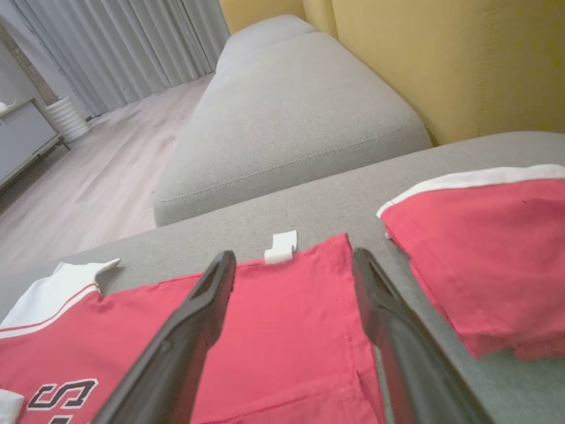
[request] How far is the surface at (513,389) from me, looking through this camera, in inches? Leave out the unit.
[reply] 5.7
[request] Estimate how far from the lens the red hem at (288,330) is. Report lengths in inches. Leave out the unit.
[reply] 8.2
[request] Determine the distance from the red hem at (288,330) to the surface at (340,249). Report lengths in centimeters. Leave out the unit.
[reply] 8.1
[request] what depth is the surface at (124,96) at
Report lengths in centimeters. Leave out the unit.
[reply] 345.4
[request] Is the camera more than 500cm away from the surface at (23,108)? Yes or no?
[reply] No.
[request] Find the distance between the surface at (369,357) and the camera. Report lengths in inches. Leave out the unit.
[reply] 6.8
